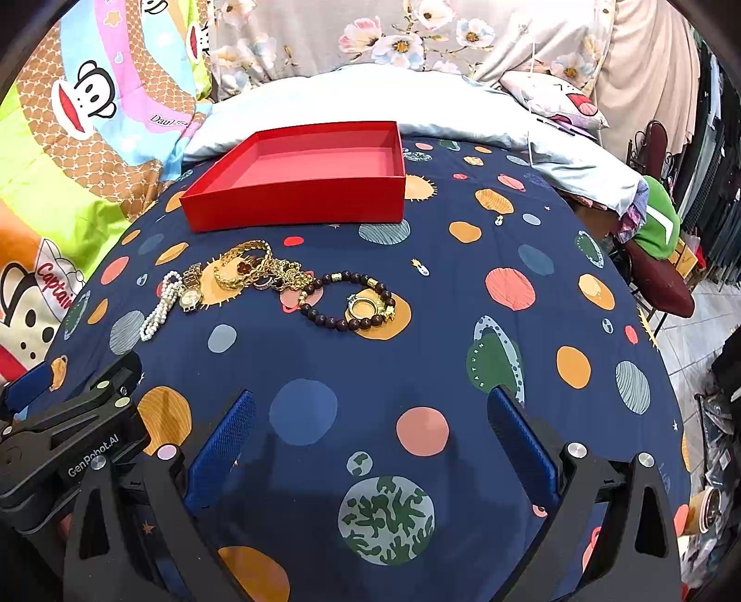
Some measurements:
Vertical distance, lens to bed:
0.16 m
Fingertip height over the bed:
0.04 m
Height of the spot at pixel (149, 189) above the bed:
0.02 m
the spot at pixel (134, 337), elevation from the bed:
0.00 m
